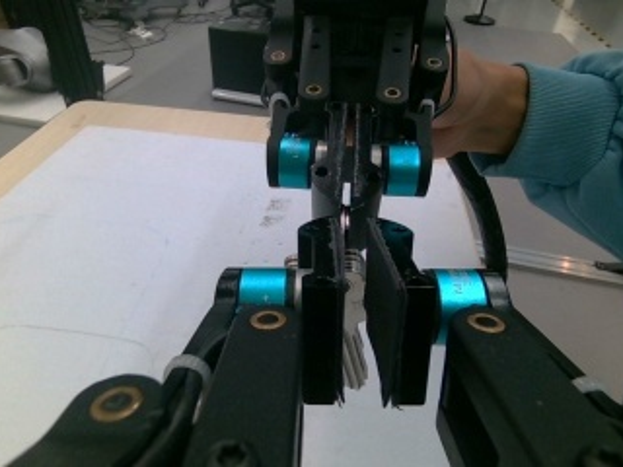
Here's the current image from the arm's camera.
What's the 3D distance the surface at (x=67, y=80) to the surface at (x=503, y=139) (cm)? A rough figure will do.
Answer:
138 centimetres
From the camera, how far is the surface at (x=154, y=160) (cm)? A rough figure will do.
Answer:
52 centimetres
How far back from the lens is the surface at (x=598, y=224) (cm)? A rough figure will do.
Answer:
27 centimetres
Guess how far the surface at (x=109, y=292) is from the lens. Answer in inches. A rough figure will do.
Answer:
14 inches
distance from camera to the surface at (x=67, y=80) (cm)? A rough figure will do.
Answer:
125 centimetres
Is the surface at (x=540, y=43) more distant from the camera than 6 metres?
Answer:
Nope
